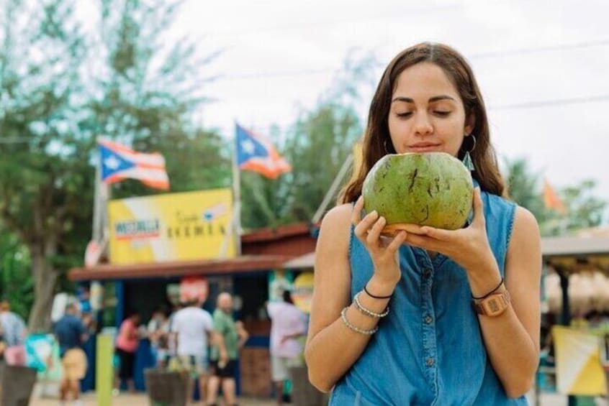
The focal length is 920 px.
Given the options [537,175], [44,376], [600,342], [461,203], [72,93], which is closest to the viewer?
[461,203]

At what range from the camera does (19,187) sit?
3234 cm

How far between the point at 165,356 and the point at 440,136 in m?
16.1

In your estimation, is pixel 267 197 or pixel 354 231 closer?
pixel 354 231

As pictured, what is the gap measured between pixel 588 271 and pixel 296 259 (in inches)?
192

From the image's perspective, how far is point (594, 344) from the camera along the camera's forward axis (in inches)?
444

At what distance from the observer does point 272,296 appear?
18.1m

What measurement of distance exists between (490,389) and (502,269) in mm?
263

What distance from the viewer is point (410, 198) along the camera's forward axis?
1837mm

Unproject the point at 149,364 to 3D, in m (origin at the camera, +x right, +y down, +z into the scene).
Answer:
(-3.38, 3.53, 20.09)

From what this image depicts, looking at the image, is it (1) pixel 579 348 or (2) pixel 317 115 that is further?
(2) pixel 317 115

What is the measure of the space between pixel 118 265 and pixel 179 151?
12893 mm

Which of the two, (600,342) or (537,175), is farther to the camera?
(537,175)

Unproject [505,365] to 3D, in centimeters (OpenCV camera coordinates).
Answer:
(43, 35, 196)

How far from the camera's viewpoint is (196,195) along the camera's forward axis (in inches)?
784

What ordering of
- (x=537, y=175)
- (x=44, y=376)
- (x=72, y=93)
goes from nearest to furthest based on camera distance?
(x=44, y=376)
(x=72, y=93)
(x=537, y=175)

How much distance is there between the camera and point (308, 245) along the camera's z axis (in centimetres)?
1925

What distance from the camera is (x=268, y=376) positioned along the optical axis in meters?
18.3

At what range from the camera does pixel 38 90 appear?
31844 millimetres

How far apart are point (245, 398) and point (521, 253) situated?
16.7 meters

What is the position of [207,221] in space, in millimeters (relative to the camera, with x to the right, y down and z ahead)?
(-2091, 404, 19891)

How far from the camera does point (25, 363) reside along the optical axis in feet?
56.0

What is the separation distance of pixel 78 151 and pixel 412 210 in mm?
31126
